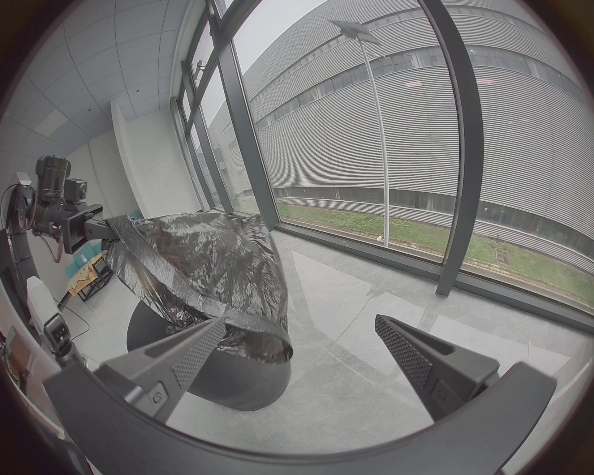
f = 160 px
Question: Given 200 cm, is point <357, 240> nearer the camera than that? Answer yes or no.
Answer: Yes.

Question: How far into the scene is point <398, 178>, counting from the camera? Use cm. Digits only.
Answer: 59.5

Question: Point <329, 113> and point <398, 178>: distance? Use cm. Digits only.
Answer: 46.3

